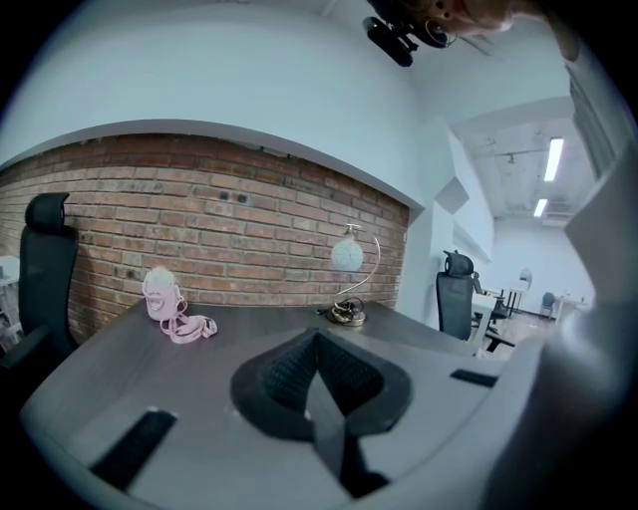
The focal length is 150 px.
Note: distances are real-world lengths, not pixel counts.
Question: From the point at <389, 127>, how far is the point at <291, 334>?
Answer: Approximately 115.0 cm.

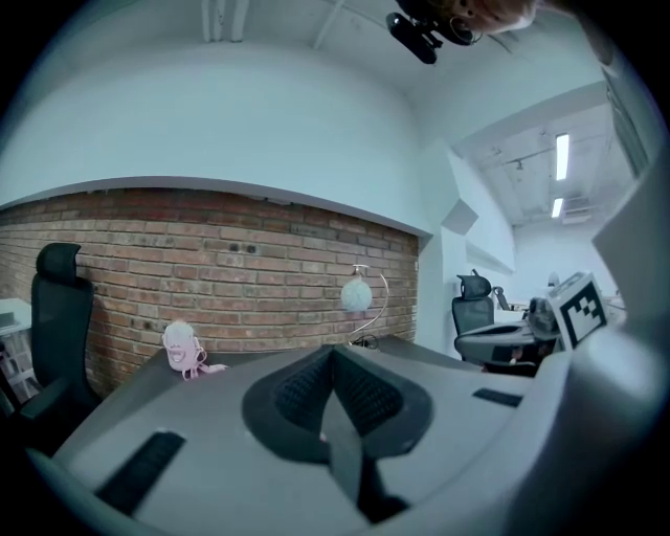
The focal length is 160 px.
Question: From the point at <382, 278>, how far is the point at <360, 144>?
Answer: Approximately 77.3 cm.

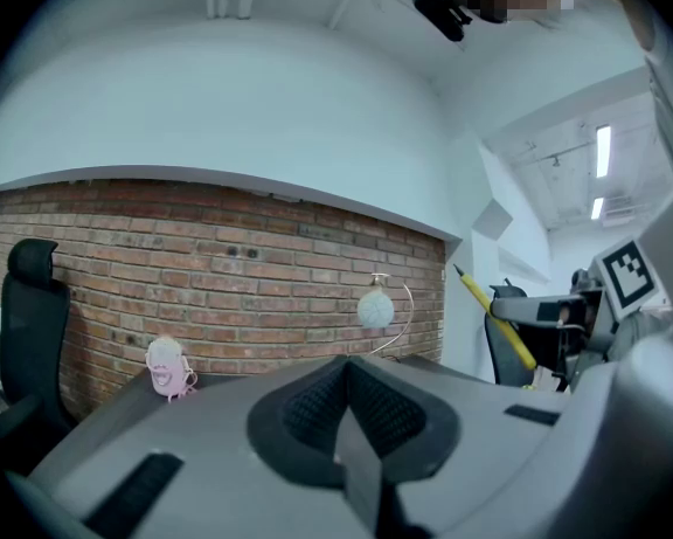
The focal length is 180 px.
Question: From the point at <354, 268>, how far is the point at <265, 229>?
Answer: Approximately 38.8 cm.

